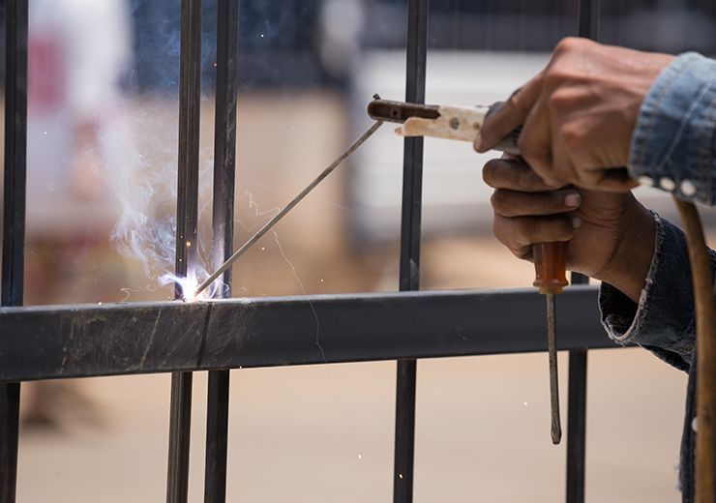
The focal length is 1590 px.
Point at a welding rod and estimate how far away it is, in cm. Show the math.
Location: (289, 206)
Opposite edges: (194, 293), (382, 121)
Size in pixels = √((382 − 194)² + (293 − 121)²) = 255 px
True size ≈ 14.2 cm
Distance = focal length × true size / size in pixels = 1590 × 14.2 / 255 = 88.5 cm
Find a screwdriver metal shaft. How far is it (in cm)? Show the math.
Location: (551, 287)
Opposite edges: (550, 243), (555, 444)
Size in pixels = √((555 − 550)² + (444 − 243)²) = 201 px
True size ≈ 10.7 cm
Distance = focal length × true size / size in pixels = 1590 × 10.7 / 201 = 84.6 cm
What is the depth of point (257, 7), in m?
0.96
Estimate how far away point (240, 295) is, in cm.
95.4
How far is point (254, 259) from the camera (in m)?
0.97
